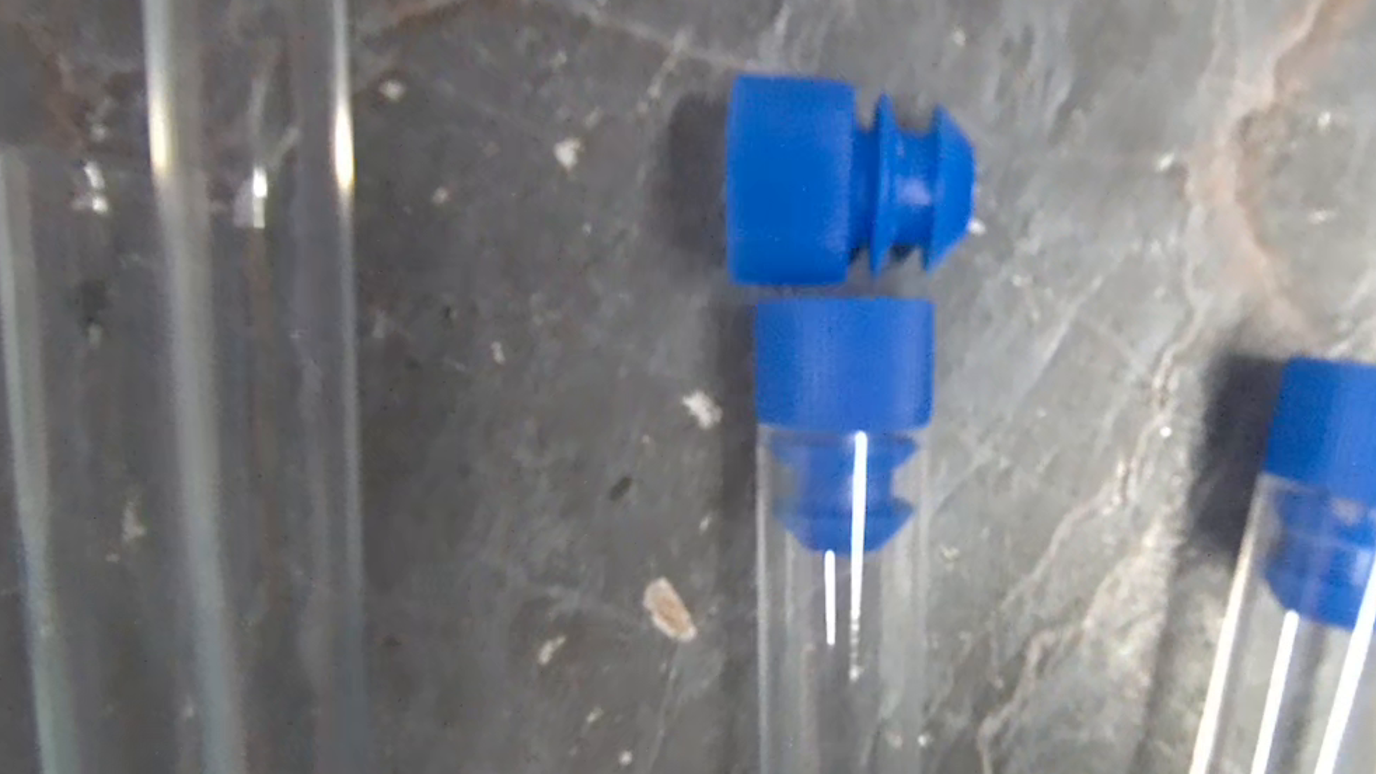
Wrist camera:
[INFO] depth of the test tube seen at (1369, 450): 8 centimeters
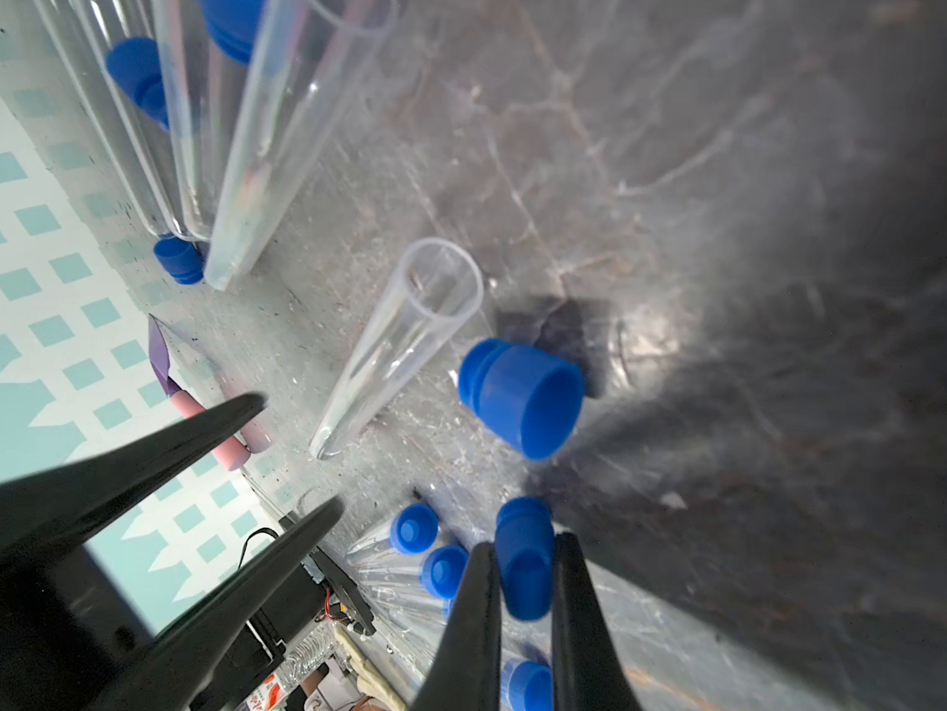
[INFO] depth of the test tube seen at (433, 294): 9 centimeters
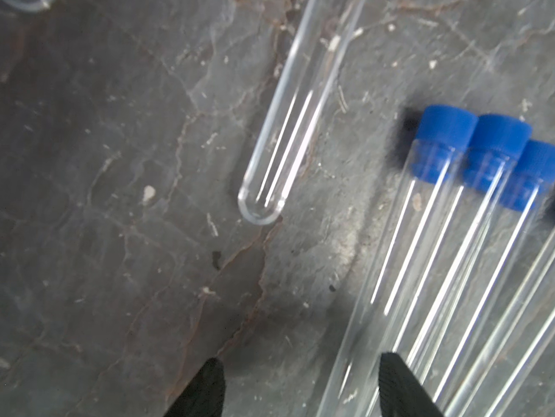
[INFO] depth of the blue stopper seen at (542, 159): 9 centimeters
